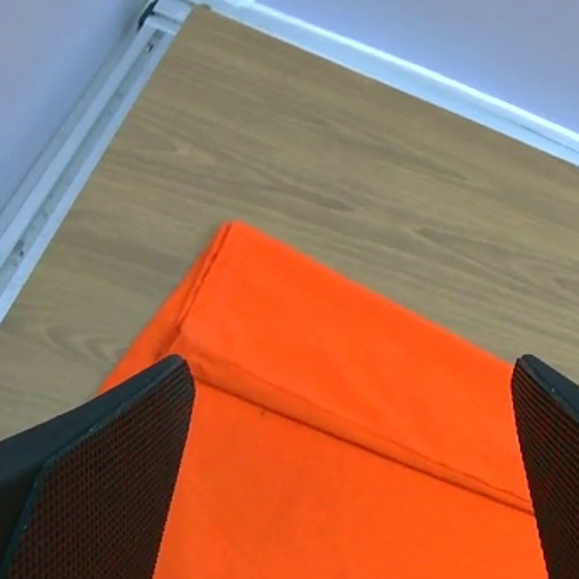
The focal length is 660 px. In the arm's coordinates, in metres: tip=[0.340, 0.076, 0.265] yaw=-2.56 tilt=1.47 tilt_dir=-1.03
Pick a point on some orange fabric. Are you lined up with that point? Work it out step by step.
Orange fabric: pixel (350, 542)
Spot straight below the gripper: (213, 565)
Gap right in the picture ≈ 0.075 m
Gap up in the picture ≈ 0.015 m
Picture right, in the arm's axes = (cos(yaw), sin(yaw)) = (cos(-2.56), sin(-2.56)) = (-0.836, -0.549)
Picture up, in the arm's axes = (-sin(yaw), cos(yaw)) = (0.549, -0.836)
Move = gap right × picture right + gap up × picture up = 0.075 × (-0.836, -0.549) + 0.015 × (0.549, -0.836) = (-0.054, -0.054) m
Goal = tip + move = (0.340, 0.076) + (-0.054, -0.054) = (0.286, 0.022) m
Distance to move = √((-0.054)² + (-0.054)²) = 0.076 m
Lined up (within 0.02 m)? 0.076 ≥ 0.02, so no
